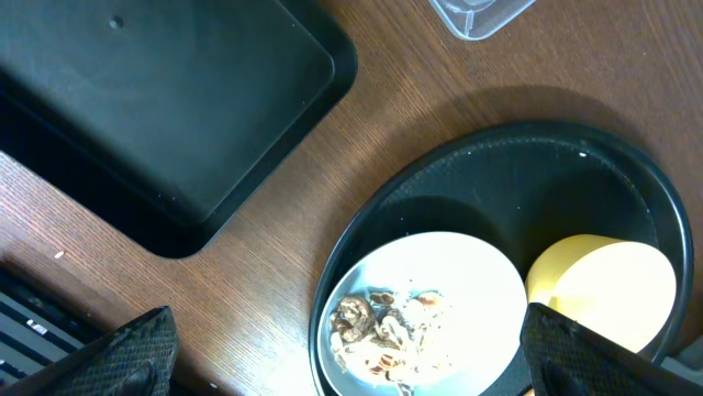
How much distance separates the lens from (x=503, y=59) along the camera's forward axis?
0.274 metres

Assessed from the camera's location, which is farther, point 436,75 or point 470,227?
point 470,227

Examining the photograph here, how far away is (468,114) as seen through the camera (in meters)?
0.281

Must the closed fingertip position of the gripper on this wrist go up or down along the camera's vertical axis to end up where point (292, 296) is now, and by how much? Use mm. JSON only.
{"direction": "down", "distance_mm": 49}

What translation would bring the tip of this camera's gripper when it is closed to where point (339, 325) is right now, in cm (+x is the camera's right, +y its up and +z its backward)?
(-1.0, -7.3, -20.6)

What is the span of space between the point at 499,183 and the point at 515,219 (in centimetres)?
3.9

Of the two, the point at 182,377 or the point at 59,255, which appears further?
the point at 182,377

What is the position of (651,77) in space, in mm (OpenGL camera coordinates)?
(251, 102, -296)

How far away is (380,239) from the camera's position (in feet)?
0.971

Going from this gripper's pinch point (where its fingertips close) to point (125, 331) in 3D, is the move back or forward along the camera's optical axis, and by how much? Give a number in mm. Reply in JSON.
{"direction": "back", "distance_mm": 19}

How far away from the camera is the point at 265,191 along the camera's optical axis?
10.77 inches

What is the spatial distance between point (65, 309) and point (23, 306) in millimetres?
25

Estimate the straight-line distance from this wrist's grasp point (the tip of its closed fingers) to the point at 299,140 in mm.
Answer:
170

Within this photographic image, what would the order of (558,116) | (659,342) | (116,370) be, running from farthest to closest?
(659,342) → (558,116) → (116,370)

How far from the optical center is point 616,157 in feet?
0.993

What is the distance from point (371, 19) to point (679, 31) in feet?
0.840

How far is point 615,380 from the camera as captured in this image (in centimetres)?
6.3

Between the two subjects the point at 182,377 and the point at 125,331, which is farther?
the point at 182,377

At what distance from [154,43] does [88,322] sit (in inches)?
8.71

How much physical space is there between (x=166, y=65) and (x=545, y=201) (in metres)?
0.316

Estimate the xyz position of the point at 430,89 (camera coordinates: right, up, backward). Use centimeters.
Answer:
(5.9, 8.3, -27.1)

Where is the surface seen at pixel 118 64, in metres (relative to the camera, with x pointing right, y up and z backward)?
(-0.155, 0.089, -0.233)

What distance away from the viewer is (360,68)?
0.851ft

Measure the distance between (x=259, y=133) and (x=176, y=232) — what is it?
0.095 metres

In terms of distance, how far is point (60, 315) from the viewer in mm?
269

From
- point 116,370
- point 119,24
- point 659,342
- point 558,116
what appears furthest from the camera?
point 659,342

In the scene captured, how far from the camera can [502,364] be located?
1.076 ft
